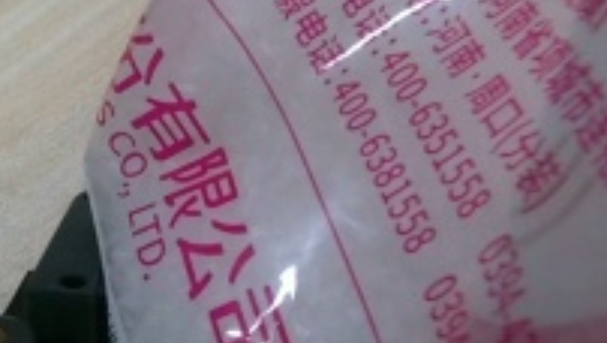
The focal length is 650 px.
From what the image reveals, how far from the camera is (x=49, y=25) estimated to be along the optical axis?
0.441 feet

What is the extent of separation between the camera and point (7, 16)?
134 millimetres

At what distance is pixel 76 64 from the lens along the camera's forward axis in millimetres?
130

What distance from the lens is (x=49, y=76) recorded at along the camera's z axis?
0.416 feet

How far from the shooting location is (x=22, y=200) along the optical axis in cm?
11.0

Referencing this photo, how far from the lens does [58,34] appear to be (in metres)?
0.134

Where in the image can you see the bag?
(491, 239)

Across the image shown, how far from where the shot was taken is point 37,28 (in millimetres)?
133
